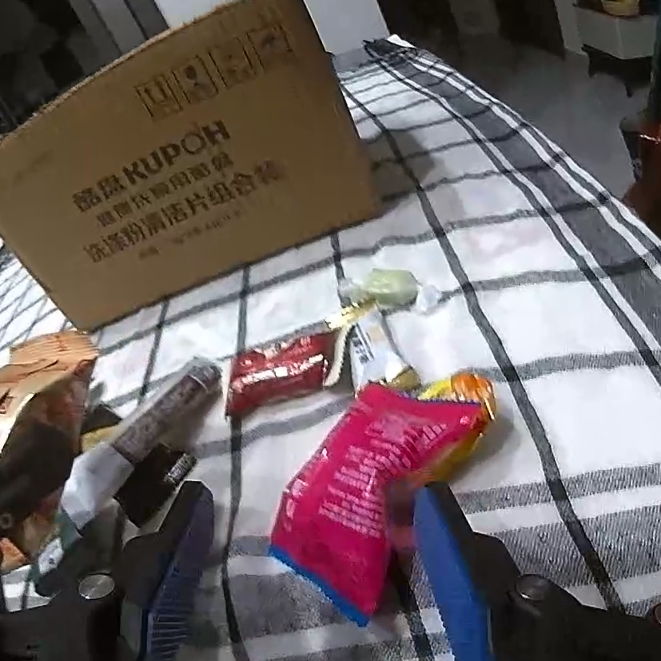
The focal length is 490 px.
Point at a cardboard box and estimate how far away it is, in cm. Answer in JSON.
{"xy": [211, 150], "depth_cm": 24.9}
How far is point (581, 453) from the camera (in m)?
0.150
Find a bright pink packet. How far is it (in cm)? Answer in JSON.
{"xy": [331, 522], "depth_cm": 14.0}
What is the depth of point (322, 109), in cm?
23.7
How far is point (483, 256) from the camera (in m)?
0.233
